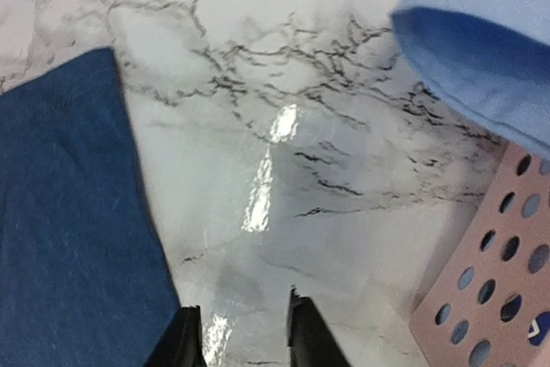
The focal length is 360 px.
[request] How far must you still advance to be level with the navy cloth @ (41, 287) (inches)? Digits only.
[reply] 1.6
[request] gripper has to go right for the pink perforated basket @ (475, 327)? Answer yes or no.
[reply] yes
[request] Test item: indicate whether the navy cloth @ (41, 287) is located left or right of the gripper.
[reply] left
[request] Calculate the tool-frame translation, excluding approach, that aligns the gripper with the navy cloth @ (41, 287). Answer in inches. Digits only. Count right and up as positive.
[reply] (-3.7, -1.6)
